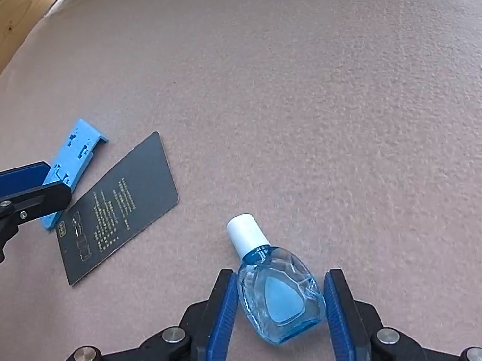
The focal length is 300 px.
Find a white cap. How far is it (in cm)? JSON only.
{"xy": [247, 237], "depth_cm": 12.7}
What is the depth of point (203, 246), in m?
0.142
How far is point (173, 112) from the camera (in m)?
0.173
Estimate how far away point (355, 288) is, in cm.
12.4
